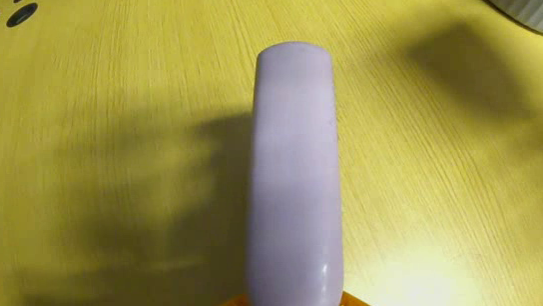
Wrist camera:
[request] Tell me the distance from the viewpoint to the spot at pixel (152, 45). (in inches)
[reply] 8.7 inches
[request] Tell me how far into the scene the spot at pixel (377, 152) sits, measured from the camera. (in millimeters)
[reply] 188 millimeters
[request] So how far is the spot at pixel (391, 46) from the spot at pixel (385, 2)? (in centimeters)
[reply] 6.9 centimeters
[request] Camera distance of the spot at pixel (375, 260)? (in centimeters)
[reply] 16.3 centimeters
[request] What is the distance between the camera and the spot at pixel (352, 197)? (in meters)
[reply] 0.178 meters
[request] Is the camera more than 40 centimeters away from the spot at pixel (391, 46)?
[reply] No
